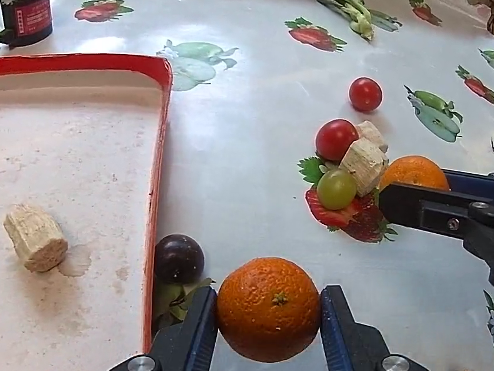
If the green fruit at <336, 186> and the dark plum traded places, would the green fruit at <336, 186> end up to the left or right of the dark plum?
left
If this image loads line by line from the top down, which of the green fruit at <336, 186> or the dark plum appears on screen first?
the green fruit
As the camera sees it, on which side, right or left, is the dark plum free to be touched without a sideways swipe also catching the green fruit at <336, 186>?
left
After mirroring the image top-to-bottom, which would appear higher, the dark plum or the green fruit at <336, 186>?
the dark plum
